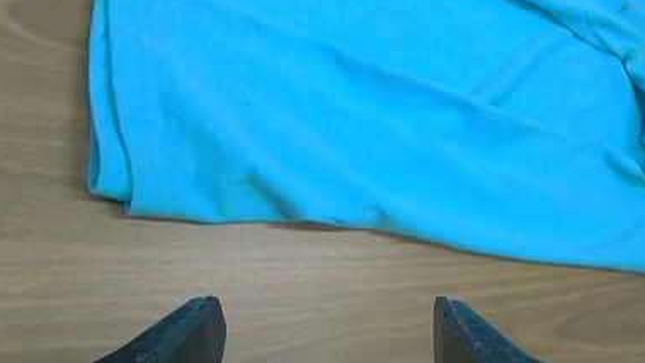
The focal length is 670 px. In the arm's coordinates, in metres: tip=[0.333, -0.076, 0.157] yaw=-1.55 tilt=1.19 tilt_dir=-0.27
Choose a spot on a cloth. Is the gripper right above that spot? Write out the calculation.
Cloth: at (346, 33)
Going straight down, the gripper lands at: (132, 342)
Offset right in the picture ≈ 0.100 m
Offset up in the picture ≈ 0.162 m
Picture right, in the arm's axes = (cos(yaw), sin(yaw)) = (cos(-1.55), sin(-1.55)) = (0.021, -1.000)
Picture up, in the arm's axes = (-sin(yaw), cos(yaw)) = (1.000, 0.021)
Move = offset right × picture right + offset up × picture up = 0.100 × (0.021, -1.000) + 0.162 × (1.000, 0.021) = (0.164, -0.097) m
Goal = tip + move = (0.333, -0.076) + (0.164, -0.097) = (0.497, -0.173) m
Length of the move = √(0.164² + (-0.097)²) = 0.191 m
Lined up (within 0.02 m)? 0.191 ≥ 0.02, so no
